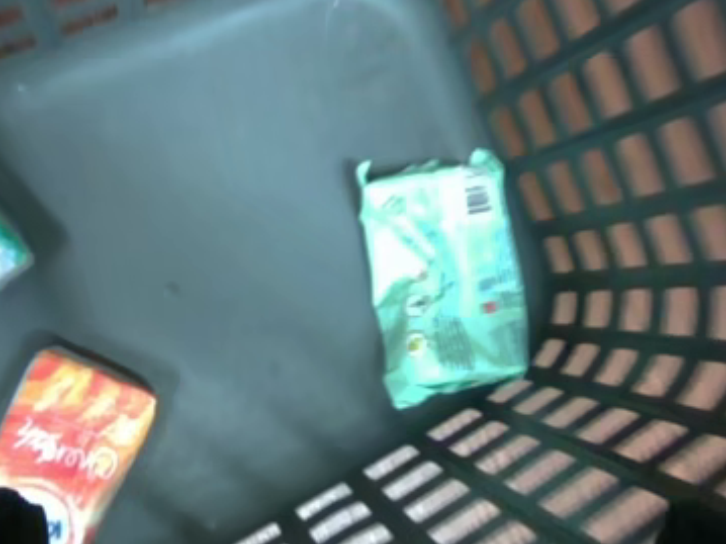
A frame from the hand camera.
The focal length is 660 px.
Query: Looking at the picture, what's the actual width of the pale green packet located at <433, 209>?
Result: About 0.073 metres, judging by the image.
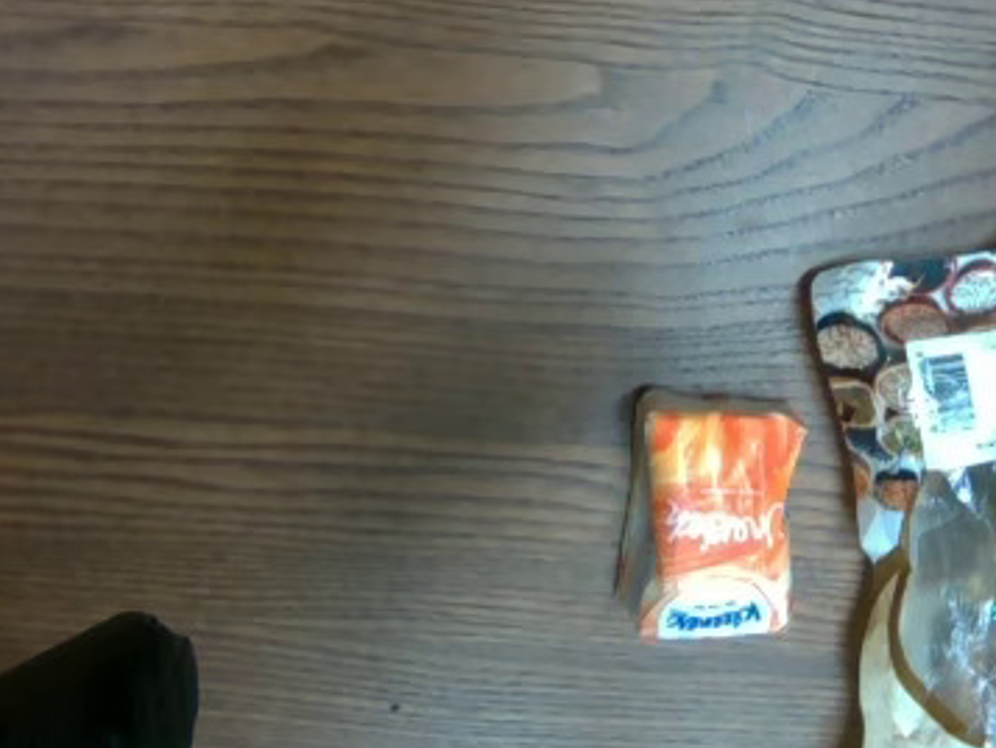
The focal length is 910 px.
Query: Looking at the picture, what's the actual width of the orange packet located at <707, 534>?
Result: About 0.048 metres, judging by the image.
